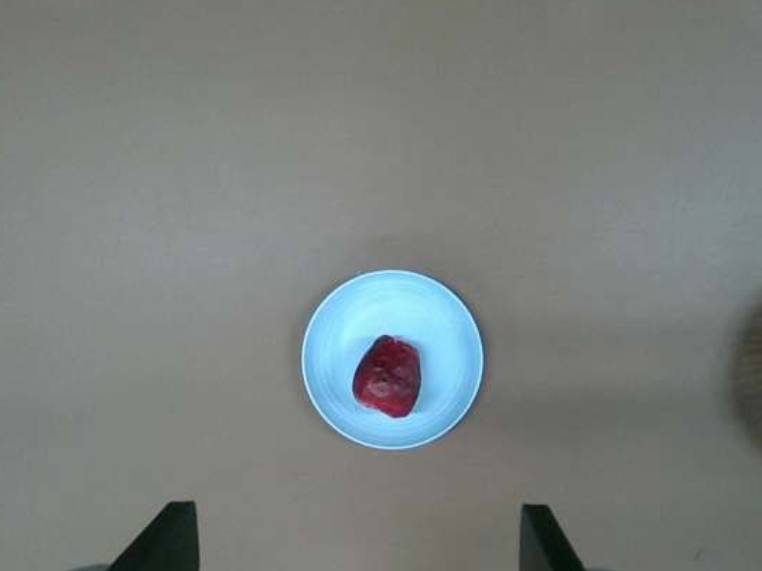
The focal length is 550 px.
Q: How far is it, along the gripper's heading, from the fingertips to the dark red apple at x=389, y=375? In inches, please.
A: 14.9
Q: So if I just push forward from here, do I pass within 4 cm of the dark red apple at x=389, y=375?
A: yes
